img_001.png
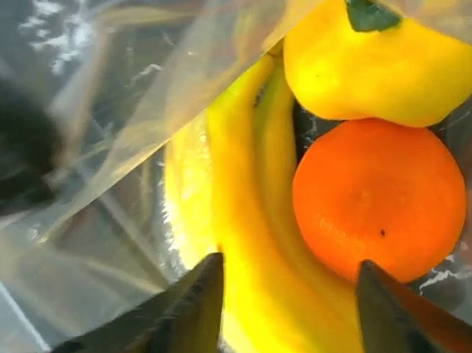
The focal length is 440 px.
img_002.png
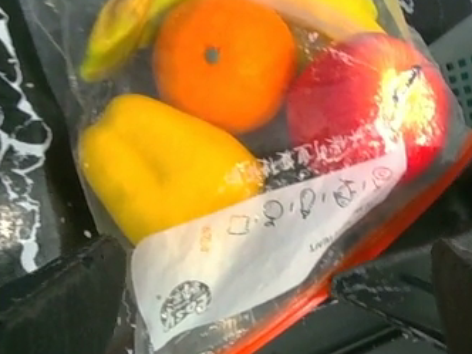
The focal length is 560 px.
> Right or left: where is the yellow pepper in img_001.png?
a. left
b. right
b. right
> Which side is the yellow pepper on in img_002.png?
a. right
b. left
b. left
